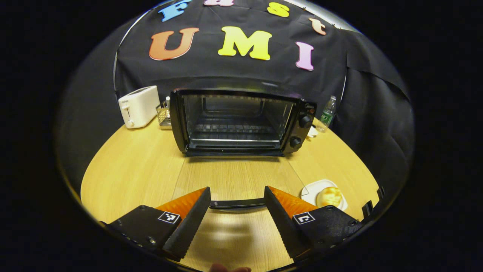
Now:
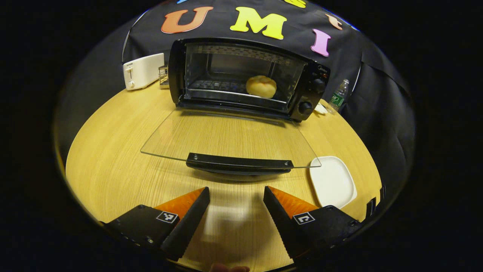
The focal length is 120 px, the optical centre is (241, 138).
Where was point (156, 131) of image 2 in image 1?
[172, 178]
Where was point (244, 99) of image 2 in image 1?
[241, 143]
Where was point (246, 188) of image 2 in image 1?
[254, 218]
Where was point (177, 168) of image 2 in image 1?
hidden
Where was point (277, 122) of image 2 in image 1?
[272, 158]
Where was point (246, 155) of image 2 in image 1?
[250, 194]
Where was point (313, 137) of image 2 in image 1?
[304, 163]
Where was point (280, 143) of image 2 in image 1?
[276, 178]
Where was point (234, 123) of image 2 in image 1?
[236, 165]
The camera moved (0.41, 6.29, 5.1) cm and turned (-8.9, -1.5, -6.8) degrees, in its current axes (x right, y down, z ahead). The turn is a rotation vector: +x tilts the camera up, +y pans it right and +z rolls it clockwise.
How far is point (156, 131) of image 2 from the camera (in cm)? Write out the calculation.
Same point in image 1: (172, 178)
Lens distortion: too large to triangulate
Depth by eye: about 19.1 cm
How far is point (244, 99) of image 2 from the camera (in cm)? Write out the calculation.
Same point in image 1: (241, 143)
Lens distortion: too large to triangulate
Depth by eye: about 24.0 cm
